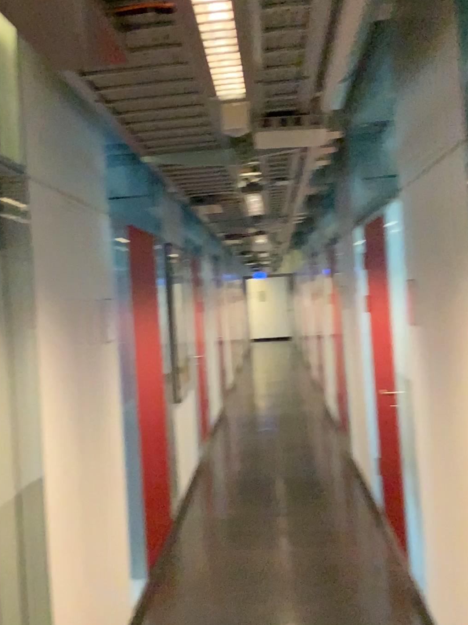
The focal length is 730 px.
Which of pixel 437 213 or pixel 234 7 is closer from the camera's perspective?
pixel 234 7

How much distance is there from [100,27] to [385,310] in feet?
8.86

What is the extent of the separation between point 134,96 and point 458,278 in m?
1.25

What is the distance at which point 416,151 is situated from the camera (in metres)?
2.78

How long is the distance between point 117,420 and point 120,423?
11 centimetres

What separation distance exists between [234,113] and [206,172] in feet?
4.20

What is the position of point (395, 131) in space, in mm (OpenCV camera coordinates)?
(703, -789, 3189)

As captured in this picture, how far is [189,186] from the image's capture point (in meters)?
4.23

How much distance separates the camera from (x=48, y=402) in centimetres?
273

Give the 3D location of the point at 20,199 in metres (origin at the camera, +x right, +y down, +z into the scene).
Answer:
(-0.76, -0.40, 2.58)

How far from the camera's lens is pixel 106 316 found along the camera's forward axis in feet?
12.7

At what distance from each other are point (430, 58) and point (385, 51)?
0.82 metres

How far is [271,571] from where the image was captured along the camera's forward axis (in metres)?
4.40

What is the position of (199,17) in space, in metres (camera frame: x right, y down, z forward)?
(-0.07, -0.59, 1.45)

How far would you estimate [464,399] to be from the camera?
2.59 meters

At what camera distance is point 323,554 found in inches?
182

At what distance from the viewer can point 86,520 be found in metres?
3.19

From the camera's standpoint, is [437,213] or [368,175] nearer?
[437,213]

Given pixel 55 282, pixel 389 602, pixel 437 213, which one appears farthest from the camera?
pixel 389 602

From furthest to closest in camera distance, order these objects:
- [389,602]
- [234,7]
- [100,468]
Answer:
1. [389,602]
2. [100,468]
3. [234,7]

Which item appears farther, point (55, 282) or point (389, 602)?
point (389, 602)

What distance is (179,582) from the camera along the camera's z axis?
170 inches

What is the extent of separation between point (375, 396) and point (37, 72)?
8.87 ft
